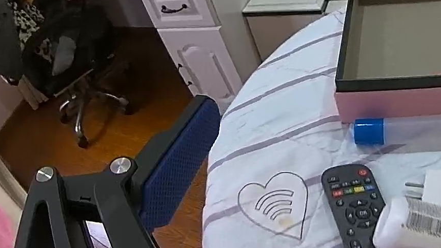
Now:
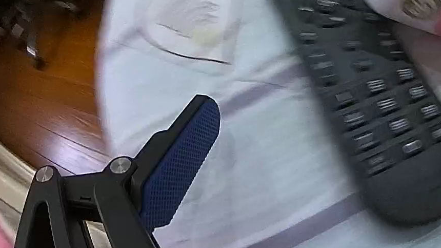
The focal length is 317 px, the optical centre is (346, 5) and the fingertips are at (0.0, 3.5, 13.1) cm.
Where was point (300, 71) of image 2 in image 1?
out of view
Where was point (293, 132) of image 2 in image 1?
out of view
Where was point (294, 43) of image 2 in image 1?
[341, 235]
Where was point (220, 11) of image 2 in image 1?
[293, 205]
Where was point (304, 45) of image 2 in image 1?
[348, 236]
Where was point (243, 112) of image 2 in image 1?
out of view
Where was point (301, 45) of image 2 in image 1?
[345, 235]
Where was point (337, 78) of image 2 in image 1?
out of view
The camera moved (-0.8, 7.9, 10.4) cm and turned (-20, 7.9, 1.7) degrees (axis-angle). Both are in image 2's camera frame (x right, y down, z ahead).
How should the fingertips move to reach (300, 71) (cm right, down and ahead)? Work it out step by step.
Match in image 1: out of view, so can't triangulate
Estimated depth ≈ 13.0 cm
Right of the camera = (x - centre x) * depth / focal length = (300 - 346) * 13.0 / 317 = -1.9 cm
Down from the camera = (y - centre y) * depth / focal length = (71 - 5) * 13.0 / 317 = 2.7 cm
From the fingertips = (right, down, depth) - fingertips = (-1.9, 2.7, 13.0) - (0.0, 3.5, 13.1) = (-1.9, -0.8, -0.1) cm
Would the fingertips close on that exact spot? yes
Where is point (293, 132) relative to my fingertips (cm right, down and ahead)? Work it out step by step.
Match in image 1: out of view, so can't triangulate
Estimated depth ≈ 11.4 cm
Right of the camera ≈ -2.1 cm
Down from the camera ≈ 4.9 cm
From the fingertips = (right, down, depth) - fingertips = (-2.1, 4.9, 11.4) - (0.0, 3.5, 13.1) = (-2.1, 1.4, -1.7) cm
Would the fingertips close on that exact spot? maybe
